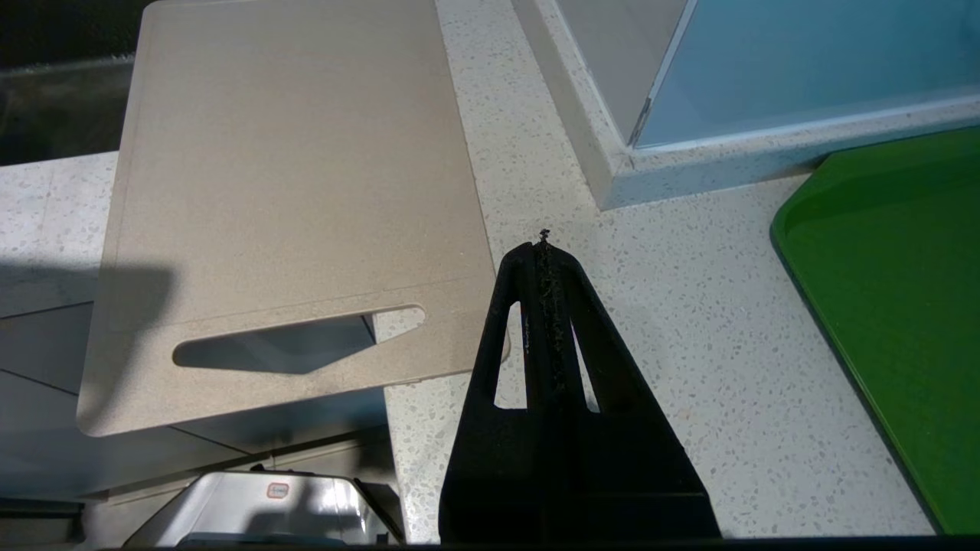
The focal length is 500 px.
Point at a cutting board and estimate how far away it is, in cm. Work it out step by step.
Position in the image: (294, 211)
Edges: (109, 217), (481, 217)
Size in pixels = 481 - 109 = 372 px
True size: about 24.3 cm
Distance = focal length * true size / size in pixels = 500 * 24.3 / 372 = 32.7 cm
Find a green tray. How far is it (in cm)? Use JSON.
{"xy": [876, 226], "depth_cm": 36.9}
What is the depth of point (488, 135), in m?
0.370
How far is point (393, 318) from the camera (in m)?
0.304
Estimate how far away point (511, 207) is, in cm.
34.4
